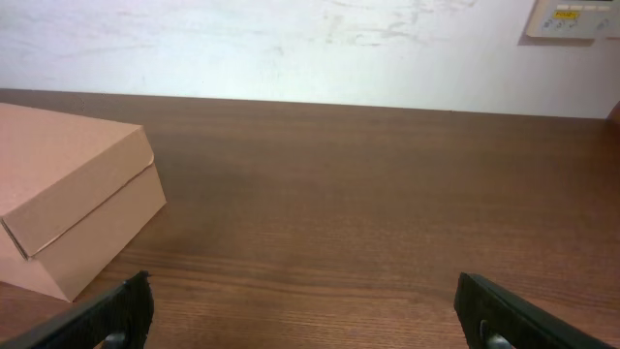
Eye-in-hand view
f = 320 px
Which side of the fingers is the box at (82, 198) on, and how far over? Use a full sentence. Answer: For the fingers to line up with the box at (82, 198), the hand should shift 0.182 m to the left.
fingertips to the box at (82, 198), forward component along the gripper's pointing direction only? Use a full sentence. Answer: The remaining forward travel before the fingers are even with the box at (82, 198) is 0.148 m.
